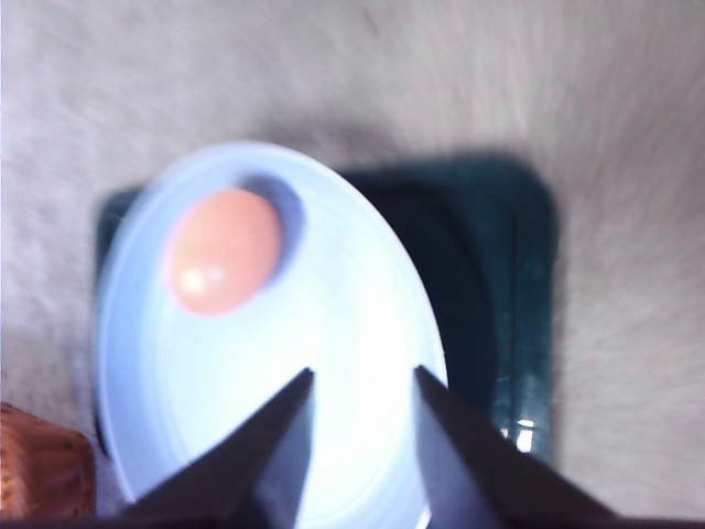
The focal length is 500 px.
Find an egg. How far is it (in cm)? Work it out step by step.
Location: (224, 247)
Edge pixels: (171, 291), (274, 209)
Span in the image = √((274 − 171)² + (291 − 209)²) = 132 px
Real span ≈ 5.7 cm
Depth = focal length × real span ÷ span in the image = 500 × 5.7 ÷ 132 = 21.6 cm
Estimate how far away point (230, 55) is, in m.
0.248
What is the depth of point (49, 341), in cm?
33.8
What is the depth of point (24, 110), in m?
0.350
